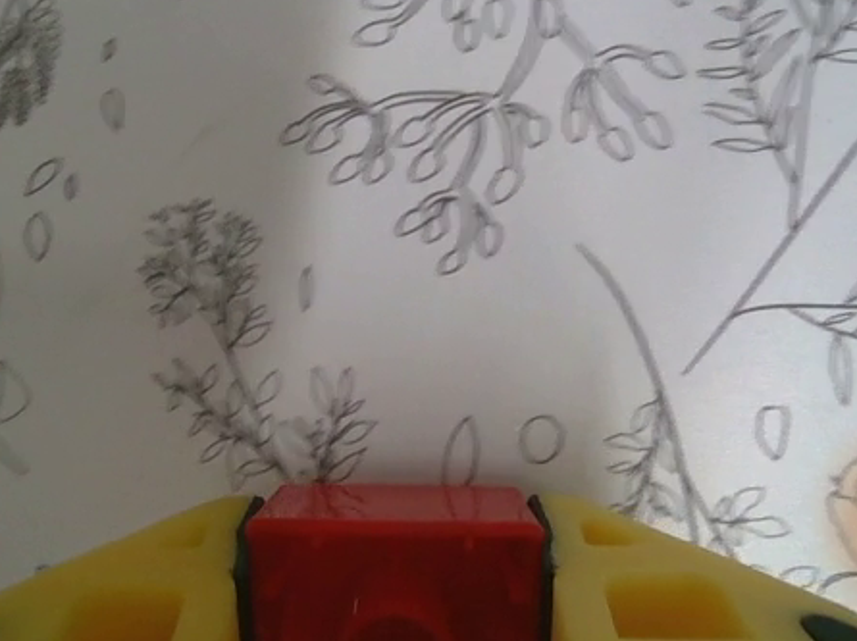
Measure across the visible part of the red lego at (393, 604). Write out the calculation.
Actual size ≈ 2.6 cm
Endpoints: (247, 604), (544, 604)
Size in pixels = 544 - 247 = 297 px
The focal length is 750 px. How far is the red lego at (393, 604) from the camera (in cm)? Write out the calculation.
Depth = focal length * actual size / size in pixels = 750 * 2.6 / 297 = 6.6 cm
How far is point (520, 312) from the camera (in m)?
0.10
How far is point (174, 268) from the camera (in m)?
0.11
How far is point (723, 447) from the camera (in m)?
0.10
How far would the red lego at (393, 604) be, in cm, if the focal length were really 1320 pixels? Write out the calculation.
Depth = focal length * actual size / size in pixels = 1320 * 2.6 / 297 = 11.6 cm
